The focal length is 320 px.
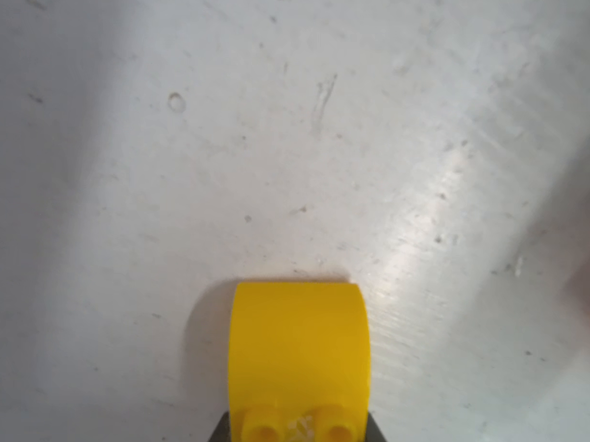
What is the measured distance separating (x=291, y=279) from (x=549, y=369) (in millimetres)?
84

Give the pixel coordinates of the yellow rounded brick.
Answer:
(301, 350)

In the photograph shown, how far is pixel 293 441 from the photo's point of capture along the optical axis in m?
0.071

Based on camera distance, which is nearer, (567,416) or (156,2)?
(156,2)

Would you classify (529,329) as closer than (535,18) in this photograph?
No

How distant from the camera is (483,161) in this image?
79mm

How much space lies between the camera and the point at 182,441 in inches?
3.80

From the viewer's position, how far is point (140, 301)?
0.081 metres

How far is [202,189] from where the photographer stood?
0.244ft

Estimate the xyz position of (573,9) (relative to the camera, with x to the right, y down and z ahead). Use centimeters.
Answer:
(5.6, -4.1, 7.1)

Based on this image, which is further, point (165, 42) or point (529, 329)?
point (529, 329)

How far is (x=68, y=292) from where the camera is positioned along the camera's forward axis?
0.078m

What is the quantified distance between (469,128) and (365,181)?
0.025 meters

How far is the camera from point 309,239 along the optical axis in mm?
81

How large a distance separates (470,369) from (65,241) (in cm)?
11.6

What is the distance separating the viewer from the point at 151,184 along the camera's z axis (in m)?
0.073

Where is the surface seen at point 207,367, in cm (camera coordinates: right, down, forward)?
(-2.5, 3.9, 8.9)
